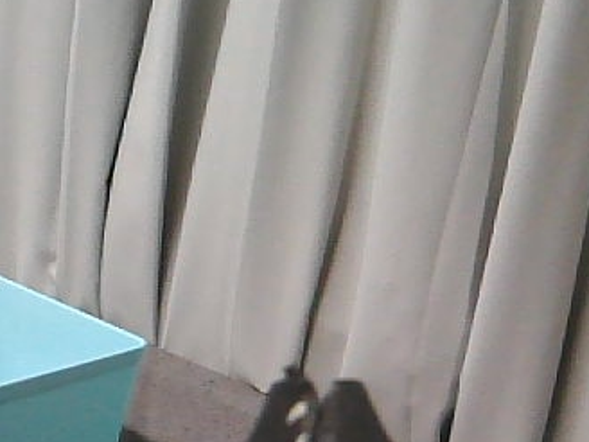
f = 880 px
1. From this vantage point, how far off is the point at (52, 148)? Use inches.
40.1 inches
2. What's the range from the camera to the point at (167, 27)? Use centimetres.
89.6 centimetres
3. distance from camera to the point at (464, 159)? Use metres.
0.742 metres
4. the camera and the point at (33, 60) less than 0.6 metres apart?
No
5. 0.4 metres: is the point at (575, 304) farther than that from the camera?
Yes
